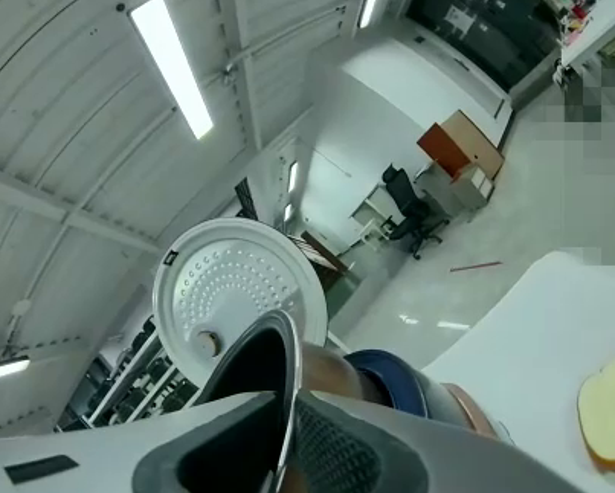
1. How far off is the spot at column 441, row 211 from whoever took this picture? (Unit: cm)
279.3 cm
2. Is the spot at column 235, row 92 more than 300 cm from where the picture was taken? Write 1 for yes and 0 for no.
0
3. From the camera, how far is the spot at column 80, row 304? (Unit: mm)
2080 mm
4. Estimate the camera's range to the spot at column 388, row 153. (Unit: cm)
326.9 cm
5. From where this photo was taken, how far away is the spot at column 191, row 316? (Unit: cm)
31.0 cm
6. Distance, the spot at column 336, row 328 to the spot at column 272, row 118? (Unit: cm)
319.0 cm
